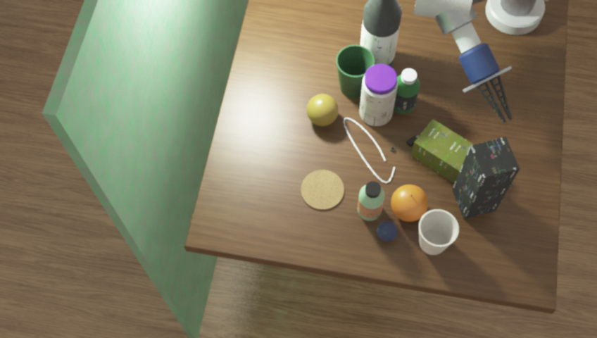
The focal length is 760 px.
### In terms of depth, which comes first from the camera: the cup at (355, 66) or the box at (485, 177)?
The box is nearer.

### From the camera's viewpoint, is the bottle at (370, 201) closer in than pixel (29, 91)?
yes

### For this image, determine the depth of pixel (572, 18). [m]
The camera is 2.79 metres from pixel (572, 18).

